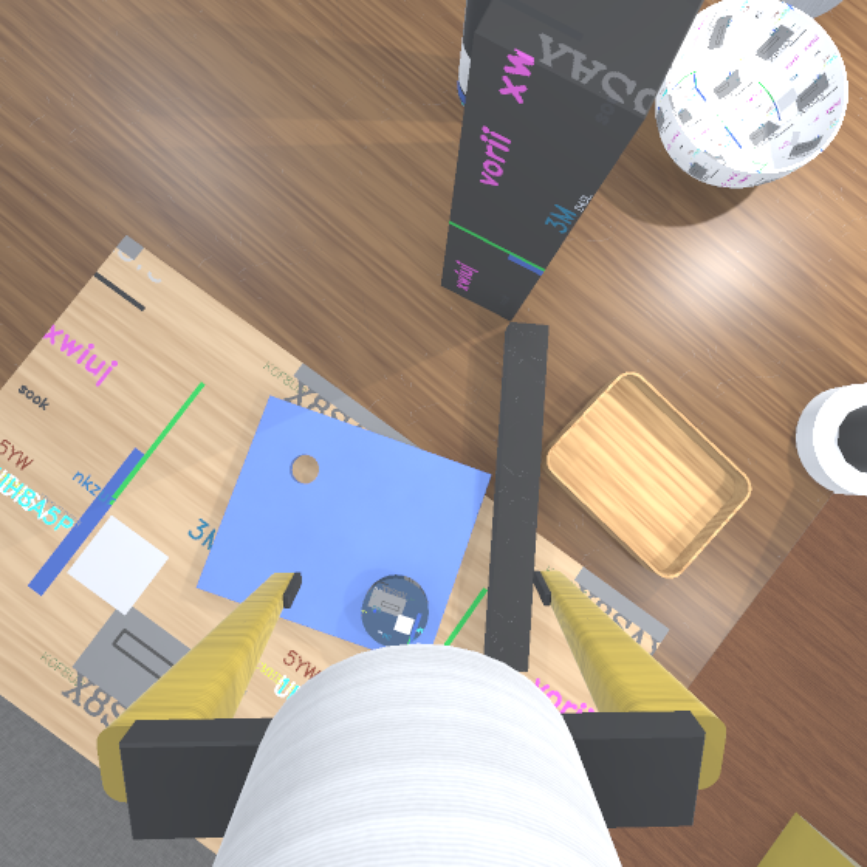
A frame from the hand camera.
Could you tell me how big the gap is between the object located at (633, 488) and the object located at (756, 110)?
6.4 inches
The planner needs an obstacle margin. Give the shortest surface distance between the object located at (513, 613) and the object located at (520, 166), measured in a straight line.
0.3 inches
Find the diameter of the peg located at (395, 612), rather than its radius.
2.0 inches
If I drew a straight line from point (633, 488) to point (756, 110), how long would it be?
13.5 inches
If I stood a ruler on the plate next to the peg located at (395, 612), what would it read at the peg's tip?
0.5 inches
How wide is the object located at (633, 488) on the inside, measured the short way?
4.0 inches
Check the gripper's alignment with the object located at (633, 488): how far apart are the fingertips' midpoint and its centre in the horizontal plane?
7.2 inches
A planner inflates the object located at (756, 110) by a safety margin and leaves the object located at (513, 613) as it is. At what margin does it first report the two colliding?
6.5 inches
